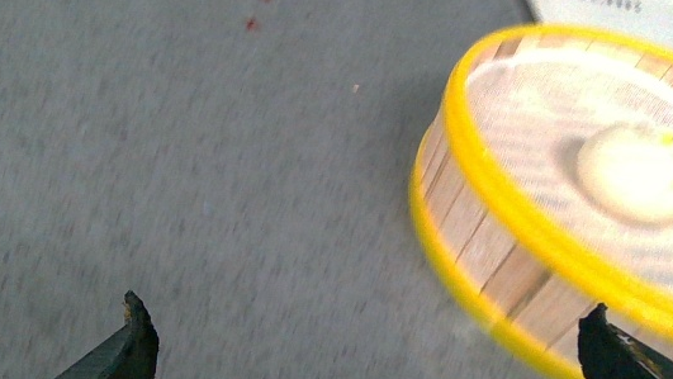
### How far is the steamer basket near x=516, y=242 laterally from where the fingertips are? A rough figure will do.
7 centimeters right, more or less.

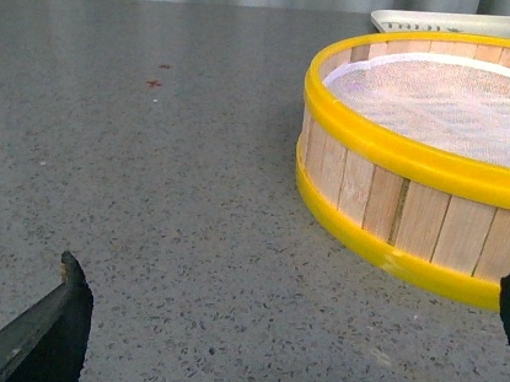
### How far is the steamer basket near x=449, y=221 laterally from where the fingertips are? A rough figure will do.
8 centimeters right, more or less.

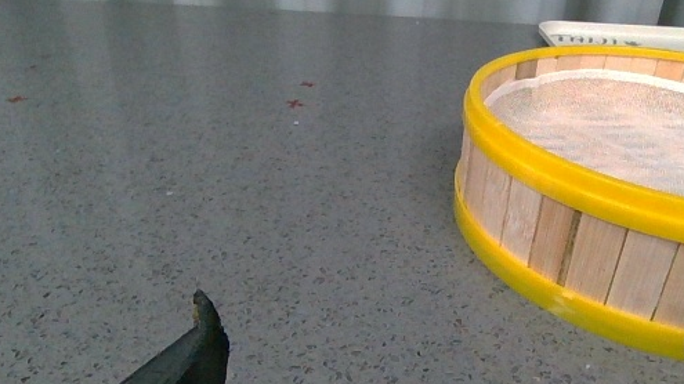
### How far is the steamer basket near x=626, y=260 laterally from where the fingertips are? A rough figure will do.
7 centimeters right, more or less.

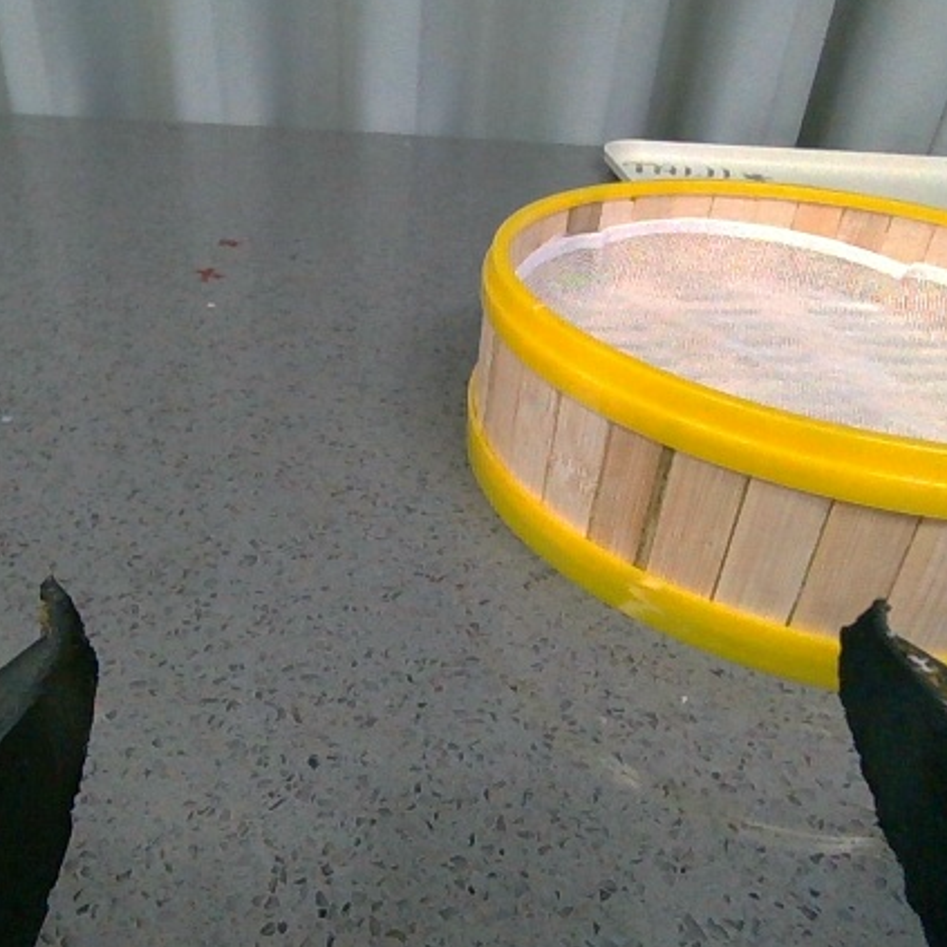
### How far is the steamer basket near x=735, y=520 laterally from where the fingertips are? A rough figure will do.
7 centimeters right, more or less.

